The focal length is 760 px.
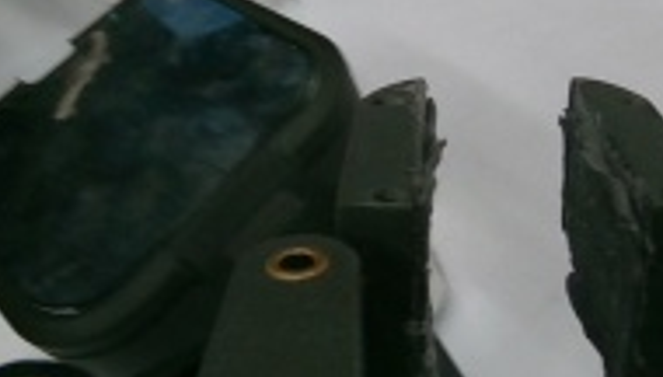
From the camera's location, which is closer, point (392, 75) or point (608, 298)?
point (608, 298)

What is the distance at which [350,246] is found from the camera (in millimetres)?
80

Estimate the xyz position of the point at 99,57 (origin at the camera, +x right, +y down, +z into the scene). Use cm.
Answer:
(-4.9, -2.9, 17.0)

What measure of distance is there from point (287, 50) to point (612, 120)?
0.252 feet

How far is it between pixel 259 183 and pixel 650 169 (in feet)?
0.240

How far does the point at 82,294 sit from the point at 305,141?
44 millimetres

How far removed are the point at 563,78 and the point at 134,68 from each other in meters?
0.134

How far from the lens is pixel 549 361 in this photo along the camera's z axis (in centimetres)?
18.4

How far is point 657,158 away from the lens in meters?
0.080

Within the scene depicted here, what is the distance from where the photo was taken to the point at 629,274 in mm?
78

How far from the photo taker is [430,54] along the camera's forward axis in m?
0.259

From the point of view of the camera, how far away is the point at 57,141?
0.157 m

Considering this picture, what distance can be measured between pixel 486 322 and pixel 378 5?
5.46 inches

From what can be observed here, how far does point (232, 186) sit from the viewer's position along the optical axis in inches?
5.26

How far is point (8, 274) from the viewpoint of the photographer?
0.141m

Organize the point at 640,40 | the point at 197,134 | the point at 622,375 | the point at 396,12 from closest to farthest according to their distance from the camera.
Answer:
the point at 622,375 < the point at 197,134 < the point at 640,40 < the point at 396,12

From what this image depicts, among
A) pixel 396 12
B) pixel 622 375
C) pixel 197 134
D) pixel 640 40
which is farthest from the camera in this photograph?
pixel 396 12

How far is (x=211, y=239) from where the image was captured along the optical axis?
0.131 meters

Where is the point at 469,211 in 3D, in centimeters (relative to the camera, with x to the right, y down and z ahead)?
(4.0, 0.6, 21.7)

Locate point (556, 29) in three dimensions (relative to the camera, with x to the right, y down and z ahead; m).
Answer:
(0.076, -0.053, 0.245)

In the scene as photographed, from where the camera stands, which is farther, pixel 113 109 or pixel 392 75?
pixel 392 75

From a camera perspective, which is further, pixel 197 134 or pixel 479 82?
pixel 479 82
